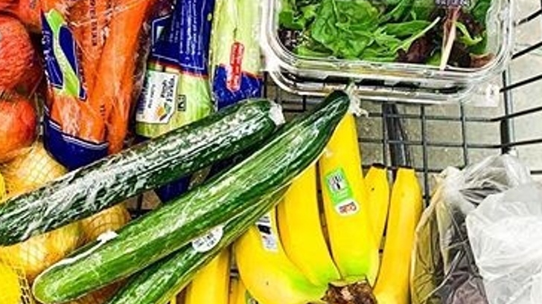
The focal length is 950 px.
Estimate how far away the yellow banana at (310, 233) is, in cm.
90.0
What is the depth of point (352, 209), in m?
0.90
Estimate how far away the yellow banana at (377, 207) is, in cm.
93.8
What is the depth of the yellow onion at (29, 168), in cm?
91.9
